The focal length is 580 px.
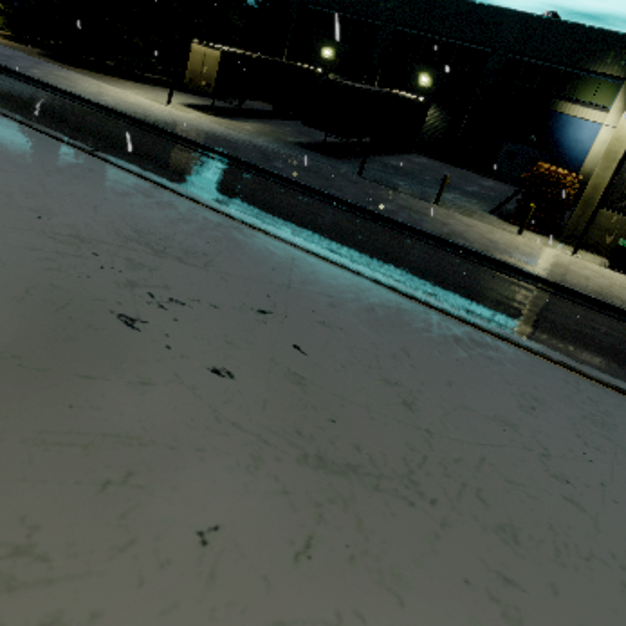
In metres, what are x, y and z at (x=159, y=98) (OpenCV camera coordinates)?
(-9.18, -12.75, 33.13)

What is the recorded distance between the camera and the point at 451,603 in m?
0.67

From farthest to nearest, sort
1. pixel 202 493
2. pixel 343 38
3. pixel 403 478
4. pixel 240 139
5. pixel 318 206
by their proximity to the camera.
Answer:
pixel 343 38
pixel 240 139
pixel 318 206
pixel 403 478
pixel 202 493

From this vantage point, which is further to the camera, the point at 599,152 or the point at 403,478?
the point at 599,152

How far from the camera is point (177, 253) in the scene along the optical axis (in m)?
1.33

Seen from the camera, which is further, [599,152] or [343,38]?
[343,38]

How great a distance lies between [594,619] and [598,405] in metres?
0.63

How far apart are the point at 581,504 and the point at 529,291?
60.7ft

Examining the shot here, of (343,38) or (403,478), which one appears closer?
(403,478)

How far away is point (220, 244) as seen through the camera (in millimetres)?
1469

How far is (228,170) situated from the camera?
21715mm

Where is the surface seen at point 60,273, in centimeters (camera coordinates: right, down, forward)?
(-49, -8, 107)

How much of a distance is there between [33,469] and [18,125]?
1746 mm

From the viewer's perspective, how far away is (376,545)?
0.70 m

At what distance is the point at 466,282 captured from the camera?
17.3 meters

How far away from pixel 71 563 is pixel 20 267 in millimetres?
672

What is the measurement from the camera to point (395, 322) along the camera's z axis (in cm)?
135

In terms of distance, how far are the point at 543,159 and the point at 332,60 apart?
55.9 feet

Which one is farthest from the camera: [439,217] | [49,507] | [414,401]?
[439,217]

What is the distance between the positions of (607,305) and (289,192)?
10965 mm

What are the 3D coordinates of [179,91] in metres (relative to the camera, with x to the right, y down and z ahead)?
(-9.32, -15.34, 38.69)

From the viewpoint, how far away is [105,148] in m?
19.5

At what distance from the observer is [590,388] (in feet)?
4.38
